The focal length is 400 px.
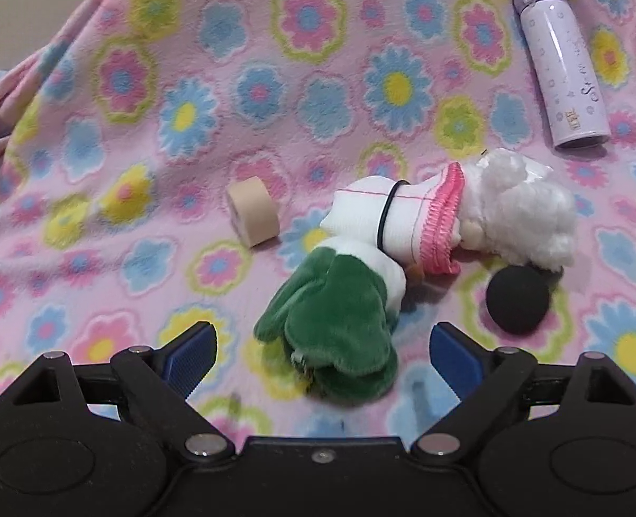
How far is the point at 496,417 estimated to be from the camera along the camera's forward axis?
69 millimetres

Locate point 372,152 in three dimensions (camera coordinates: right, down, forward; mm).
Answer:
(48, -93, 336)

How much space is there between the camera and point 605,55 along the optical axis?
291mm

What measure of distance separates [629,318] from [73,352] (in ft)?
1.19

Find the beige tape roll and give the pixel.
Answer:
(252, 210)

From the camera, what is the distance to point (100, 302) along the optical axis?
0.882ft

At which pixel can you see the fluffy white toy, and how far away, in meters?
[521, 214], 0.193 meters

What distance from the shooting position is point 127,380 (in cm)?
8.3

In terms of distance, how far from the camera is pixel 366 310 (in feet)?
0.57

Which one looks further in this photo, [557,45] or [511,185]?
[557,45]

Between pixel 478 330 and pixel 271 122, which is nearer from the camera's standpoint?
pixel 478 330

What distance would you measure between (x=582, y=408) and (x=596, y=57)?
41.4 cm

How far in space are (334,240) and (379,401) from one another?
0.09 m

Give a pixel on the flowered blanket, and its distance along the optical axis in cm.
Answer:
[267, 65], 30.9 cm

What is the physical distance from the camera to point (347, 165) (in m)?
0.34

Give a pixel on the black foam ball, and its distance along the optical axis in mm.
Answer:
[517, 300], 192 mm

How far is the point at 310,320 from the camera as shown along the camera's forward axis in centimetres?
17.1

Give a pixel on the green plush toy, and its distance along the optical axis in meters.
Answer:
[336,319], 0.171 meters

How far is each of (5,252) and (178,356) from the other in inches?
11.64

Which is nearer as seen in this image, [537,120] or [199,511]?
[199,511]

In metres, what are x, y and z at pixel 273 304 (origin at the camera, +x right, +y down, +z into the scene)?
(-0.022, 0.022, 0.189)

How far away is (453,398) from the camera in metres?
0.18

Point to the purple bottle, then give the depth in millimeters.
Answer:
[561, 65], 288 millimeters
